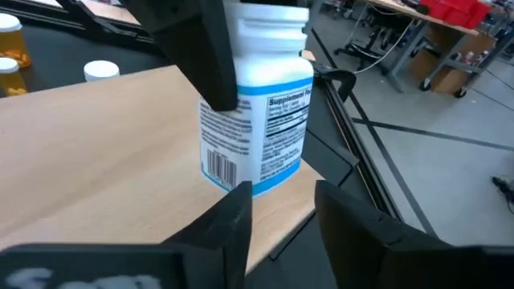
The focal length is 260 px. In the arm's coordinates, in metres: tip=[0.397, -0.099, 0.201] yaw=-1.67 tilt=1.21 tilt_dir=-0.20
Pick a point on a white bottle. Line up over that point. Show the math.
White bottle: pixel (252, 136)
Spot straight below the gripper: (248, 254)
Offset right in the picture ≈ -0.017 m
Offset up in the picture ≈ 0.011 m
Picture right, in the arm's axes = (cos(yaw), sin(yaw)) = (cos(-1.67), sin(-1.67)) = (-0.099, -0.995)
Picture up, in the arm's axes = (-sin(yaw), cos(yaw)) = (0.995, -0.099)
Move = offset right × picture right + offset up × picture up = -0.017 × (-0.099, -0.995) + 0.011 × (0.995, -0.099) = (0.013, 0.016) m
Target = tip + move = (0.397, -0.099) + (0.013, 0.016) = (0.410, -0.083) m
Distance to move = √(0.013² + 0.016²) = 0.021 m
Lined up before the move (within 0.02 m)? 0.021 ≥ 0.02, so no
